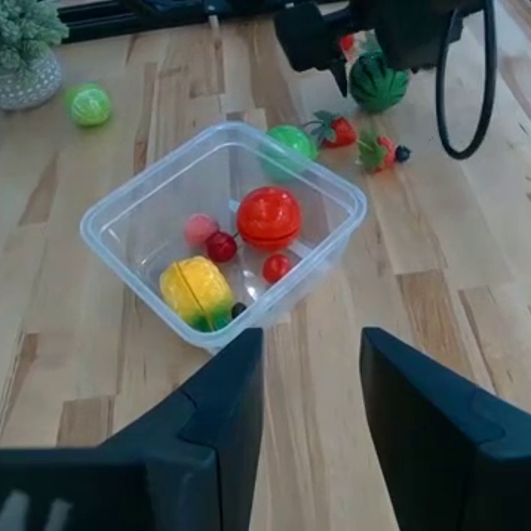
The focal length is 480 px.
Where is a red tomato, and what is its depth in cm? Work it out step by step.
Pixel: (270, 215)
Edge pixels: (269, 187), (269, 252)
Size in pixels = 252 - 187 = 65 px
Real size ≈ 5.4 cm
Depth = focal length · real size / size in pixels = 480 · 5.4 / 65 = 39.9 cm
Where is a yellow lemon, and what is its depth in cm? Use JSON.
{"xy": [193, 284], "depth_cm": 35.8}
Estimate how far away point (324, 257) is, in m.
0.332
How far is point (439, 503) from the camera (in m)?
0.067
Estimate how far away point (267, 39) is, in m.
0.627
